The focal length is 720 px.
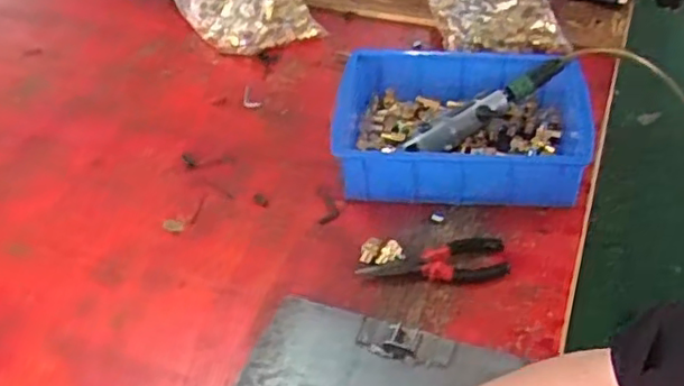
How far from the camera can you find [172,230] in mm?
859

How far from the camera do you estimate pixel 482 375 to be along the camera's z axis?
652mm

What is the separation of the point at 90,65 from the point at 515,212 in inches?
26.27

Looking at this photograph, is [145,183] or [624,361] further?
[145,183]

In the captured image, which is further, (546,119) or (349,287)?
(546,119)

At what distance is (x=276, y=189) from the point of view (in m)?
0.896

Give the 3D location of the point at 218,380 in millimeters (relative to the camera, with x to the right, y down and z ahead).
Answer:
(-119, 182, 707)

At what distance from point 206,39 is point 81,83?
0.188m

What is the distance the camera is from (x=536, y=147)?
0.879 metres

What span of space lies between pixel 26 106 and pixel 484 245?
2.222 feet

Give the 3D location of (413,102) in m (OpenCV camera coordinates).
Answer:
(0.095, -0.120, 0.951)

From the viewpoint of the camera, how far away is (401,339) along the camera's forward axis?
698 mm

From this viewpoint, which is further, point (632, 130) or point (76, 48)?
point (632, 130)

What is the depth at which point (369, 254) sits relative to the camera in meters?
0.780

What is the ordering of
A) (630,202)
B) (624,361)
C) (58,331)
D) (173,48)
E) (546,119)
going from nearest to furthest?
(624,361)
(58,331)
(546,119)
(173,48)
(630,202)

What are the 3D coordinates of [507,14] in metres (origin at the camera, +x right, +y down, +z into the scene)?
(0.246, -0.267, 1.056)

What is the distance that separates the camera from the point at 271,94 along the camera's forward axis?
40.16 inches

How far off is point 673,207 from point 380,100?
1.401 metres

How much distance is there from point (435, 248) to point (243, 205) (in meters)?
0.236

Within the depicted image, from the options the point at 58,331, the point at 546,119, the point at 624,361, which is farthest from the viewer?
the point at 546,119

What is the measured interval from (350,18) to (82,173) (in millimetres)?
480

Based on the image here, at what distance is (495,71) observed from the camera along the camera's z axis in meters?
0.916

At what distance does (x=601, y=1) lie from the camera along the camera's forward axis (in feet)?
3.635
